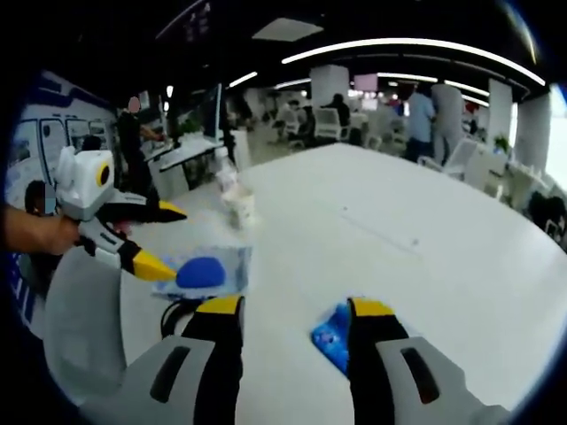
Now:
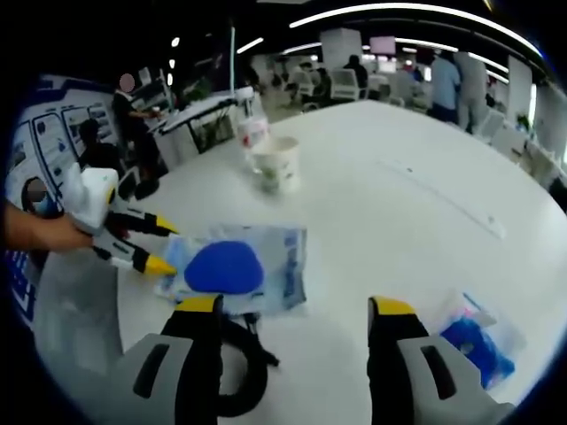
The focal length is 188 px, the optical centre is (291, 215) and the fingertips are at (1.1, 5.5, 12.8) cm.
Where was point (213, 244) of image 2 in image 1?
[195, 258]
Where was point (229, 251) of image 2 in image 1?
[205, 263]
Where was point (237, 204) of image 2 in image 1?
[212, 233]
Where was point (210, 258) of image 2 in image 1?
[192, 267]
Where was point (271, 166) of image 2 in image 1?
[234, 208]
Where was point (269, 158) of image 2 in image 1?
[233, 203]
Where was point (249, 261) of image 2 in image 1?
[216, 268]
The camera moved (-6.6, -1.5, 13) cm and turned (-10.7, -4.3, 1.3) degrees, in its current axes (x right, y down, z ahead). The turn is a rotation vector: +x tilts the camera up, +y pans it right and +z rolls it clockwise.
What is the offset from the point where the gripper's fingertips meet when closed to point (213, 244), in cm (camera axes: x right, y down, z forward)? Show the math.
In image 1: (195, 258)
Lens distortion: too large to triangulate
Estimated depth ≈ 24.6 cm
Right of the camera ≈ -10.9 cm
Down from the camera ≈ 4.1 cm
From the fingertips = (right, down, depth) − fingertips = (-10.9, 4.1, 24.6) − (1.1, 5.5, 12.8) = (-12.0, -1.4, 11.8) cm
Would the fingertips close on that exact spot? no
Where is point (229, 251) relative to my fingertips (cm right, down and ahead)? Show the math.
In image 1: (205, 263)
Lens distortion: too large to triangulate
Estimated depth ≈ 23.2 cm
Right of the camera ≈ -8.1 cm
Down from the camera ≈ 4.6 cm
From the fingertips = (right, down, depth) − fingertips = (-8.1, 4.6, 23.2) − (1.1, 5.5, 12.8) = (-9.2, -0.9, 10.4) cm
Would the fingertips close on that exact spot? no
